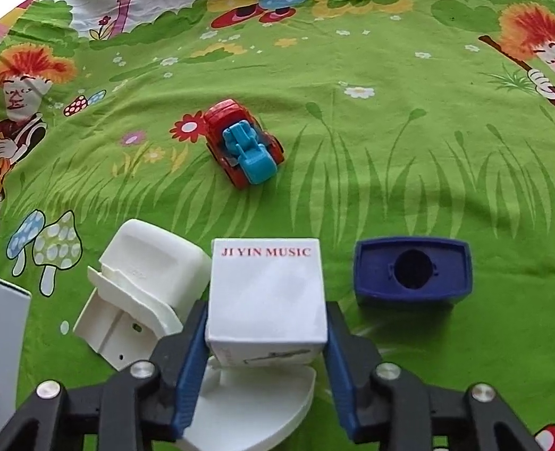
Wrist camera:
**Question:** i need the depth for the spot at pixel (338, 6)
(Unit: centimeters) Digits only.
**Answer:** 27.8

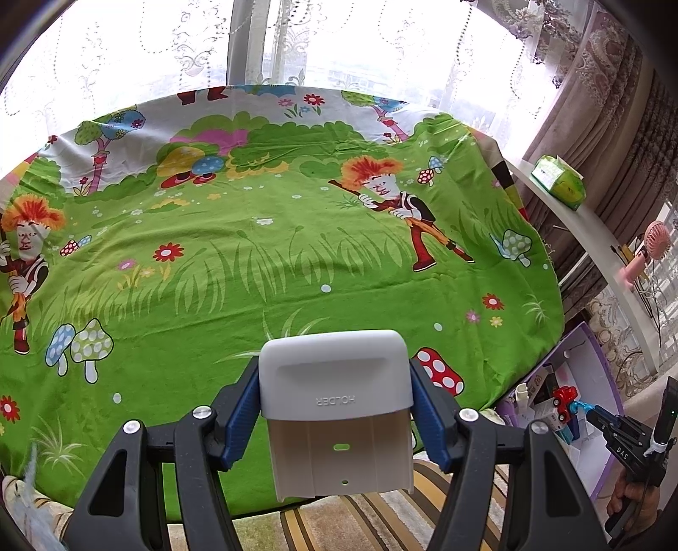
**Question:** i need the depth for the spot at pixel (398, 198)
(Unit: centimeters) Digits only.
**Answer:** 39.9

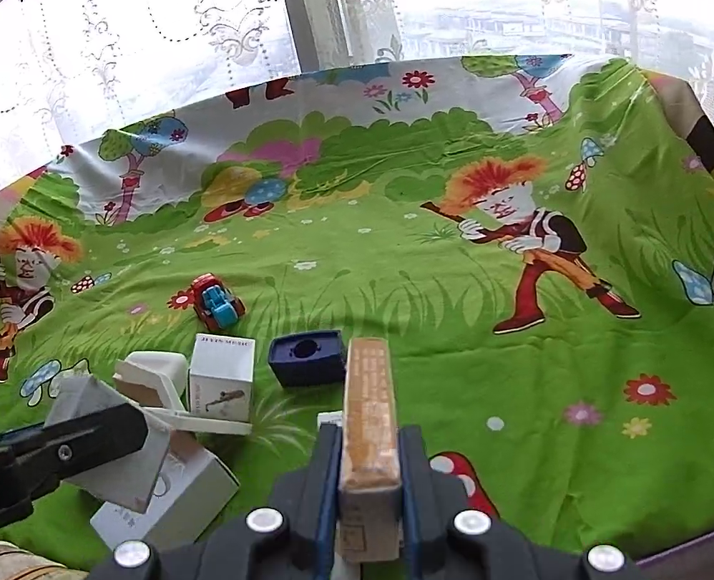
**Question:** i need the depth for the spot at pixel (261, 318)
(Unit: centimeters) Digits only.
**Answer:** 36.1

